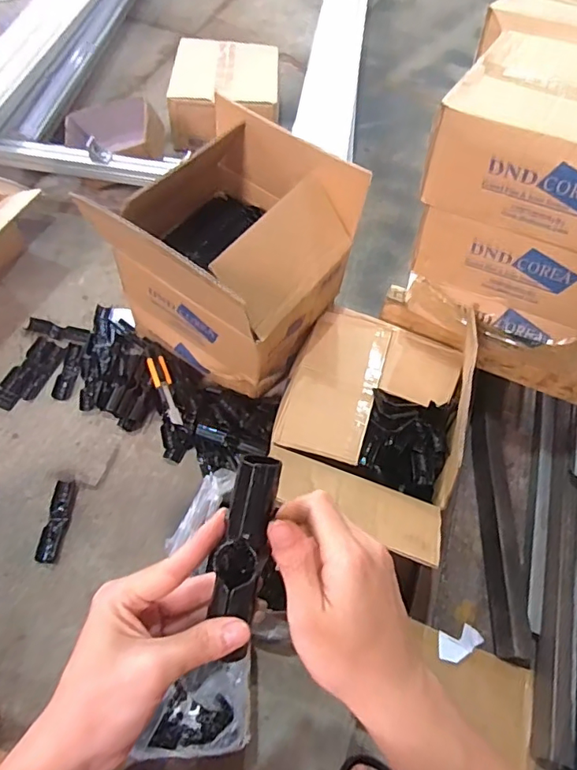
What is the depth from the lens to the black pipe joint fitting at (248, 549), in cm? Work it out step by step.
Edge pixels: (264, 456), (223, 617)
Physical size across the line of sight ≈ 10.9 cm
Apparent size = sqrt((264 - 223)^2 + (617 - 456)^2) = 166 px
Focal length ≈ 520 px
Distance from the camera = focal length * physical size / apparent size = 520 * 10.9 / 166 = 34.1 cm
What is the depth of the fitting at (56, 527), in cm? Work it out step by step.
Edge pixels: (70, 480), (44, 564)
Physical size across the line of sight ≈ 14.4 cm
Apparent size = sqrt((70 - 44)^2 + (564 - 480)^2) = 88 px
Distance from the camera = focal length * physical size / apparent size = 520 * 14.4 / 88 = 85.1 cm
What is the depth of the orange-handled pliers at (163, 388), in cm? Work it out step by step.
Edge pixels: (157, 356), (178, 425)
Physical size across the line of sight ≈ 13.3 cm
Apparent size = sqrt((178 - 157)^2 + (425 - 356)^2) = 72 px
Distance from the camera = focal length * physical size / apparent size = 520 * 13.3 / 72 = 96.1 cm
